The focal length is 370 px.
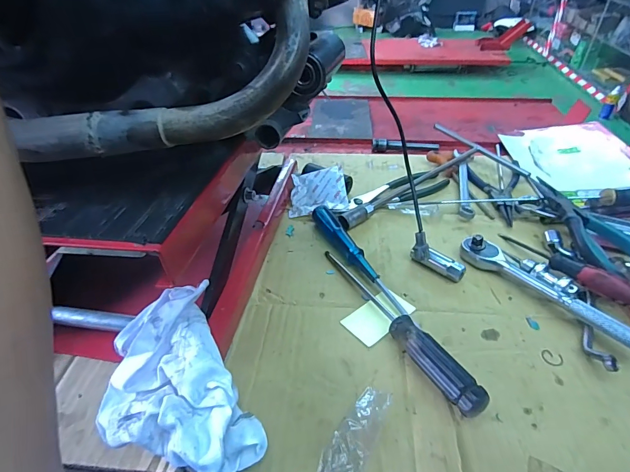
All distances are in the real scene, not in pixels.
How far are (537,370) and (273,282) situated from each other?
28.1 centimetres

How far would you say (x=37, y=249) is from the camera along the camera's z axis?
0.165m

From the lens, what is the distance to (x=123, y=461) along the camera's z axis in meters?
0.289

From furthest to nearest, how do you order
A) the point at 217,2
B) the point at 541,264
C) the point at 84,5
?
the point at 541,264
the point at 217,2
the point at 84,5

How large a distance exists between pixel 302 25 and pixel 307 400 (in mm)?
300

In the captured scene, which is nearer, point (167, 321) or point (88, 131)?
point (88, 131)

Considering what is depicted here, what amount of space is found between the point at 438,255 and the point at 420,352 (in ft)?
0.456

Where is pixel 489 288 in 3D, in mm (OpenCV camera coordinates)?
(197, 59, 413)

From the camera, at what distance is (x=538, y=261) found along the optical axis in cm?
42.9

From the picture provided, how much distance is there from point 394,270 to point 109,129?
0.324 metres

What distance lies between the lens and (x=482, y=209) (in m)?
0.529

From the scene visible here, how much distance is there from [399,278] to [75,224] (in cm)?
32.5

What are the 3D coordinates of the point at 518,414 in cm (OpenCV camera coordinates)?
(16.8, 14.8, 30.3)

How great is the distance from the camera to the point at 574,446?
0.928ft

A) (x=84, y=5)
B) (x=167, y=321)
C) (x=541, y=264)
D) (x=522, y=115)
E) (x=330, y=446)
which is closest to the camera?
(x=84, y=5)

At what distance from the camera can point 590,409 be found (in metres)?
0.307

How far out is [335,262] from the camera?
0.453 metres

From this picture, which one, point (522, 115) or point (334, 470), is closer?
point (334, 470)

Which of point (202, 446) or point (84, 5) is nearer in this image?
point (84, 5)

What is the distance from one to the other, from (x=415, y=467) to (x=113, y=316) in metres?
0.311

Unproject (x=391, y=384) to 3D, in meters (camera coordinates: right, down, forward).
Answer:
(0.069, 0.133, 0.330)

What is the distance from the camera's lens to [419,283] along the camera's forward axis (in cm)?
42.3

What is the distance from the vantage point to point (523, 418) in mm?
300
